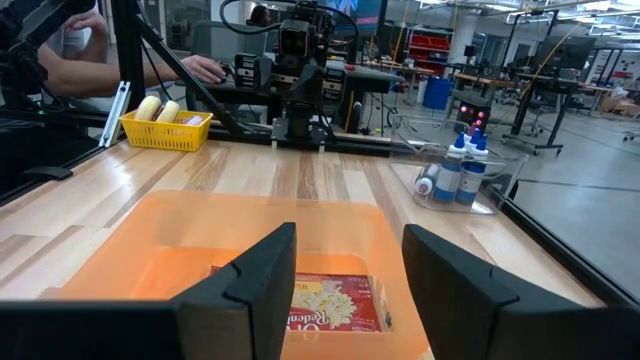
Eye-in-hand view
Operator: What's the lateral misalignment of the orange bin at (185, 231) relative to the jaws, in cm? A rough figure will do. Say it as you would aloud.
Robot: Sixteen centimetres to the left.
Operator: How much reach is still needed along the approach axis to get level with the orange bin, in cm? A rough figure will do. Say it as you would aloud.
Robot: Twenty-three centimetres.
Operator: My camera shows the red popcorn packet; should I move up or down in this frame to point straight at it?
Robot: Down.
